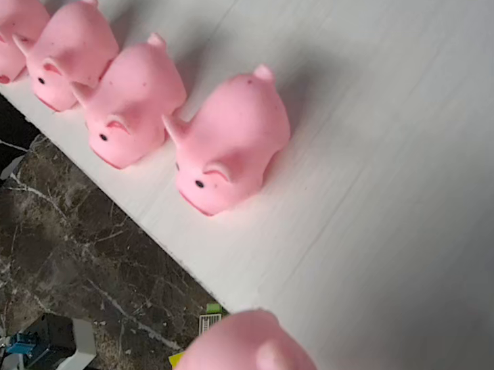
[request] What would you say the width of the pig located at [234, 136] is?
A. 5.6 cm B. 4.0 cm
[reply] B.
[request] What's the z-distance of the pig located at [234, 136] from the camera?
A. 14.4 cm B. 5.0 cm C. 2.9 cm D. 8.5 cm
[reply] A.
